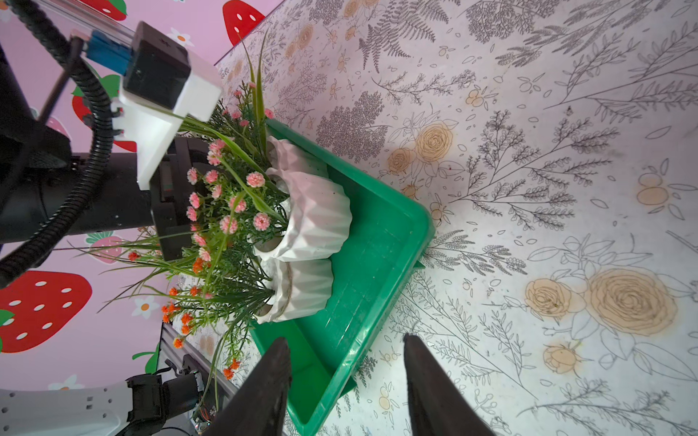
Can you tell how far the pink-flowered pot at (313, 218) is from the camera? 22.4 centimeters from the camera.
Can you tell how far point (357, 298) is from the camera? About 29.6 centimeters from the camera.
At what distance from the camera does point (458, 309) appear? Roughly 22.5 centimeters.
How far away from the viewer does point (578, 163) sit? Its depth is about 18.4 centimeters.
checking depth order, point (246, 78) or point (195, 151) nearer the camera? Point (195, 151) is closer.
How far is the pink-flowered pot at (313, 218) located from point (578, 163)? Around 21.2 centimeters.
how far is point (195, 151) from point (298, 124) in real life It's about 25.1 centimeters.
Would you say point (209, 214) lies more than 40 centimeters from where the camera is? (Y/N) N.
